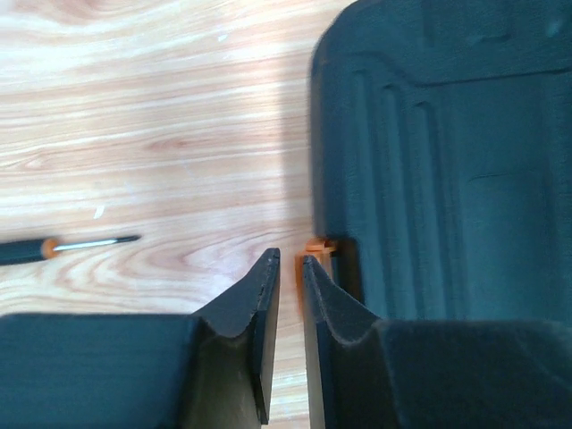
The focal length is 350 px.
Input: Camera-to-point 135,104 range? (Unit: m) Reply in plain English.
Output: From the lens, point 135,104 is about 0.205 metres away.
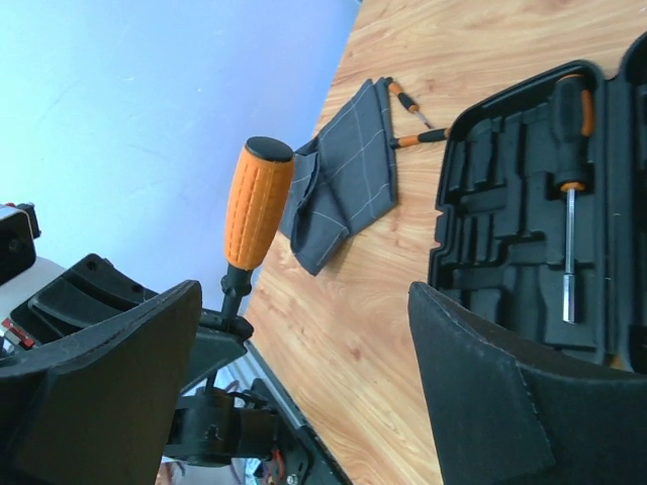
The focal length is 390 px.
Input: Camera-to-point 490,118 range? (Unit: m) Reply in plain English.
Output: From the lens, point 490,118 is about 0.389 metres away.
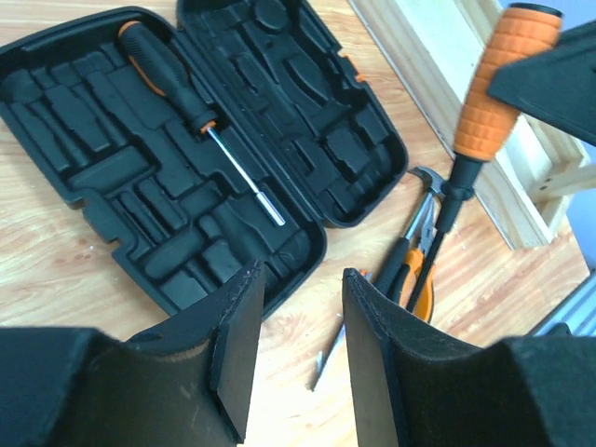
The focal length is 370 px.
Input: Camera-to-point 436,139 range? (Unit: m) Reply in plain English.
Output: From the lens, point 436,139 is about 0.485 metres away.
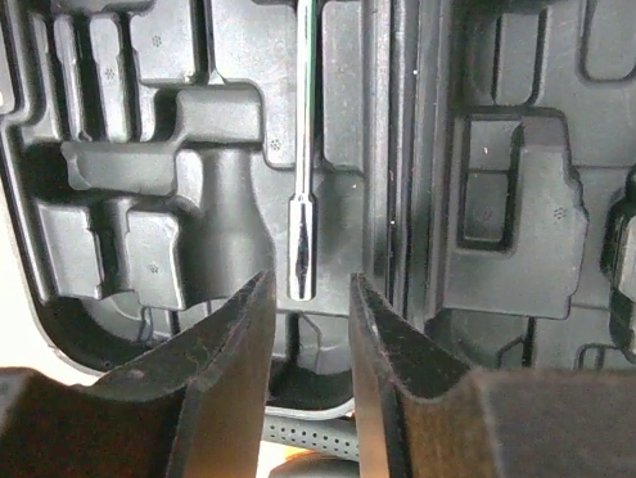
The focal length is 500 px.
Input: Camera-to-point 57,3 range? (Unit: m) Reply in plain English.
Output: From the lens, point 57,3 is about 0.173 metres away.
